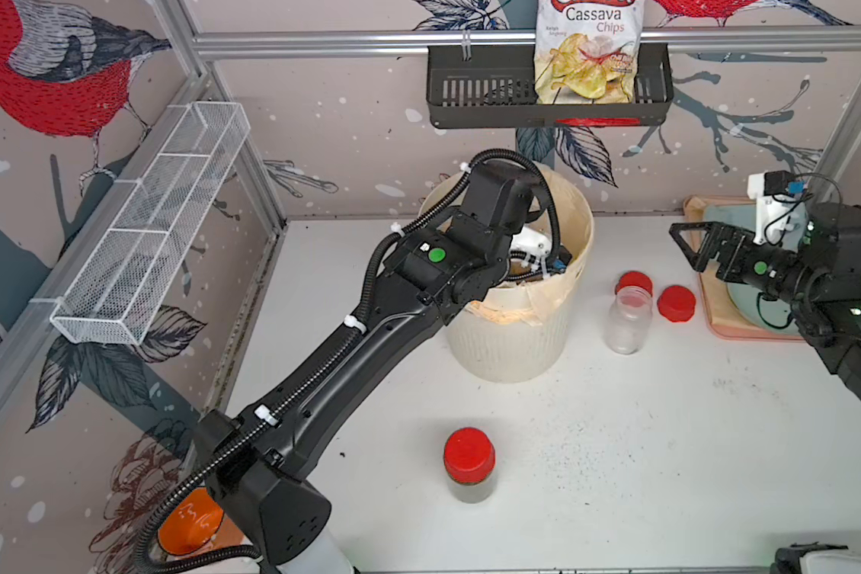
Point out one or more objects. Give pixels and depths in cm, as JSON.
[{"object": "red jar lid", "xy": [635, 277], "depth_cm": 113.2}, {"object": "white wire mesh basket", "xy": [151, 216], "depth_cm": 81.1}]
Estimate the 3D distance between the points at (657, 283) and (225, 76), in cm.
91.0
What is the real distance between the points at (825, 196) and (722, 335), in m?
0.448
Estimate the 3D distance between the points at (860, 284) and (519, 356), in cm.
49.0
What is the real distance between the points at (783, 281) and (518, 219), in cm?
32.9
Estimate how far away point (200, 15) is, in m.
0.940
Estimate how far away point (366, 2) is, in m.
0.927
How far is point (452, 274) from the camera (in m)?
0.494
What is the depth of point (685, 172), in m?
1.226
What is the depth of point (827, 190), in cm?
120.4
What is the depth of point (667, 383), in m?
0.982
